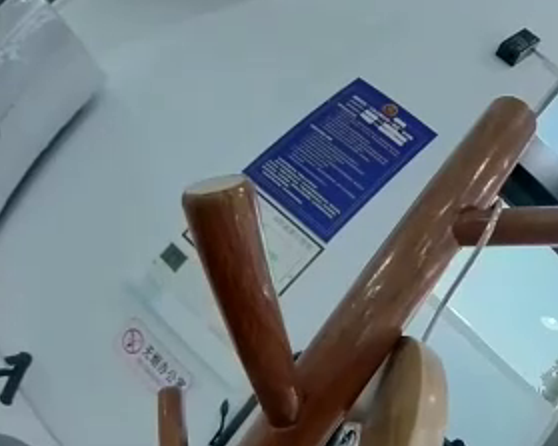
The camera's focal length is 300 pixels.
What depth would a depth sensor at the camera report for the spot at pixel 227,91? I need it in m. 0.954
Does the spot at pixel 529,239 appear closer to the camera than the spot at pixel 419,181 in this picture? True or false? true
how far is the spot at pixel 203,369 from the spot at pixel 109,409 in real life
I need it in m. 0.316
How far does the spot at pixel 109,409 lie from the point of view of this shot? I need it in m. 0.709
So how far away from us is the spot at pixel 391,183 in this picture? I need it in m. 0.744
